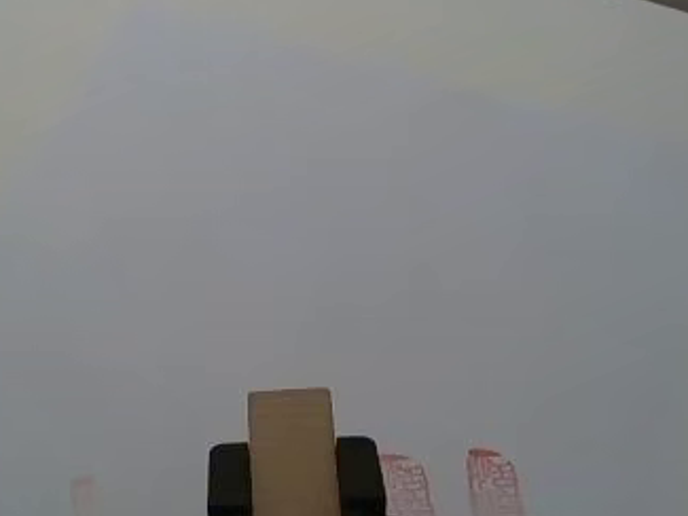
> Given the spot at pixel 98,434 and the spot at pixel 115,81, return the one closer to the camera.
the spot at pixel 98,434
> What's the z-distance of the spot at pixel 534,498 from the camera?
~211mm
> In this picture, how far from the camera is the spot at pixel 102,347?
~222mm
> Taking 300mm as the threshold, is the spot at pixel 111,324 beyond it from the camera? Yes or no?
no
